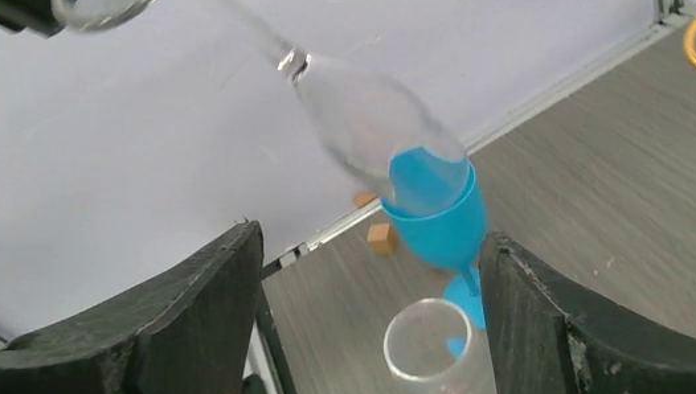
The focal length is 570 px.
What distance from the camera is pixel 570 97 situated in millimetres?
731

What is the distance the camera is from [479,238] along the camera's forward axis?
49.4cm

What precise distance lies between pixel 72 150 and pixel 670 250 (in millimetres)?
631

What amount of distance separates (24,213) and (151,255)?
0.509ft

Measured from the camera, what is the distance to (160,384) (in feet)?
0.280

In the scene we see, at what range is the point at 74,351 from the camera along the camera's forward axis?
72mm

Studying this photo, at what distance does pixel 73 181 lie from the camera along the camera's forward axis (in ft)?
2.192

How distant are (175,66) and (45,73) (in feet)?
0.417

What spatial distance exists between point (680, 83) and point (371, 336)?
18.81 inches

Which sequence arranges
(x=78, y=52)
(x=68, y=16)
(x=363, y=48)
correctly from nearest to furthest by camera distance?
1. (x=68, y=16)
2. (x=78, y=52)
3. (x=363, y=48)

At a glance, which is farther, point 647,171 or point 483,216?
point 647,171

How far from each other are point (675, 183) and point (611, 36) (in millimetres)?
336

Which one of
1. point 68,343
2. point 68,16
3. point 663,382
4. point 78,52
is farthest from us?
point 78,52

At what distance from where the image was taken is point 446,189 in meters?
0.448

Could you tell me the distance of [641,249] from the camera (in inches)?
21.23

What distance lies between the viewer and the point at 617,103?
0.688m

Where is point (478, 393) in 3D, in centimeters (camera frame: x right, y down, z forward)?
(8.5, 12.7, 36.8)

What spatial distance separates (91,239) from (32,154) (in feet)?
0.431

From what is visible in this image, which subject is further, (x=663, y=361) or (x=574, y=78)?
(x=574, y=78)

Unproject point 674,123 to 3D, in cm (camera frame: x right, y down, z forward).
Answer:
(37.2, -8.4, 62.7)

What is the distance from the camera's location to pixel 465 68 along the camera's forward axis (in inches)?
30.07

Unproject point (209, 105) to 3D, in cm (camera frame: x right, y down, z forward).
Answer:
(-16.0, -10.8, 67.3)

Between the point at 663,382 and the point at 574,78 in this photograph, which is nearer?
the point at 663,382
